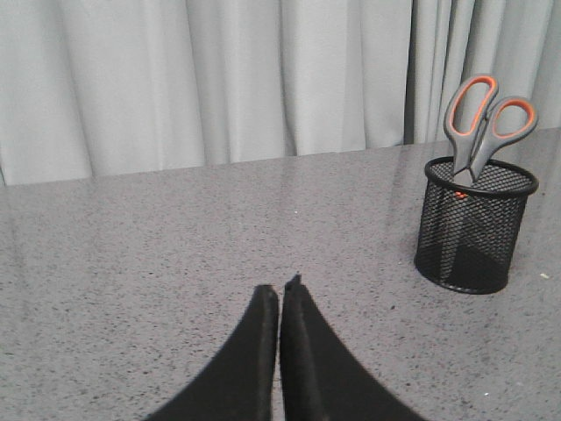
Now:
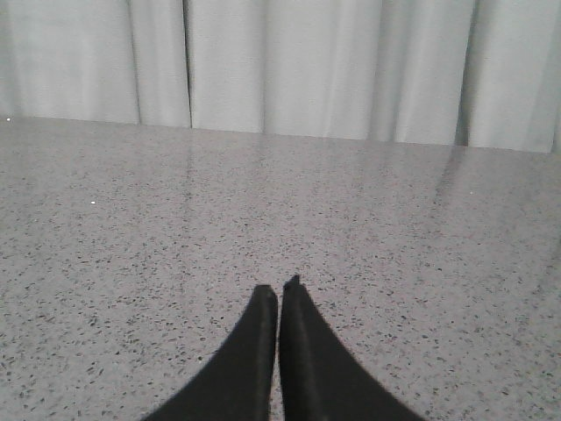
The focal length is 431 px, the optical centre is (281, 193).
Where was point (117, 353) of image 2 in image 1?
out of view
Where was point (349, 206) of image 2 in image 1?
[183, 255]
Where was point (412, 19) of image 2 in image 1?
[222, 46]
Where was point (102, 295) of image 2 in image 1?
out of view
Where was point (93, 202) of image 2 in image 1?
out of view
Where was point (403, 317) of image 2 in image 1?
hidden
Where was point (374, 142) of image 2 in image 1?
[211, 166]
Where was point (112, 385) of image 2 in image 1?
out of view
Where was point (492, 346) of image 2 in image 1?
hidden
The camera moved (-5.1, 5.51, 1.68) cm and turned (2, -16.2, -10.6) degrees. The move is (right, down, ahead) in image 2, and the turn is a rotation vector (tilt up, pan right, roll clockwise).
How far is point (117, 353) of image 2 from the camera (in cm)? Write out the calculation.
Same point in image 1: out of view, so can't triangulate
Depth by eye ≈ 22.0 cm
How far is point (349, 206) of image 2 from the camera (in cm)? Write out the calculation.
Same point in image 1: (183, 255)
Lens distortion: small
With the camera's turn undone = (183, 255) rotated by (-2, 16.2, 10.6) degrees = (295, 261)
Shift in y = 261 - 206 = 55 px
Pixels from centre = 261 - 193 = 68 px
Depth = (focal length * move down - pixels from centre * move ahead) / shift = (431 * 5.51 - 68 * 1.68) / 55 = (2374.81 - 114.24) / 55 = 2260.57 / 55 = 41.1 cm
